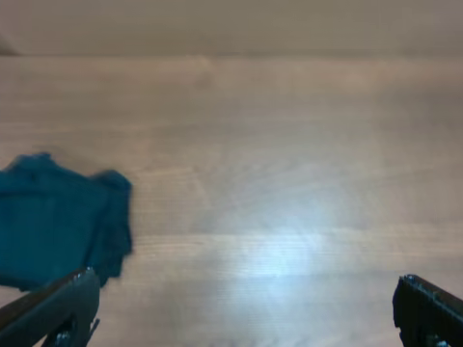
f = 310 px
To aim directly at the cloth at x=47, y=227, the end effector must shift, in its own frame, down.
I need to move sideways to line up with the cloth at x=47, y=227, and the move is 280 millimetres to the left.
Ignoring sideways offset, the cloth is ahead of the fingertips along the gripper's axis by 284 millimetres.
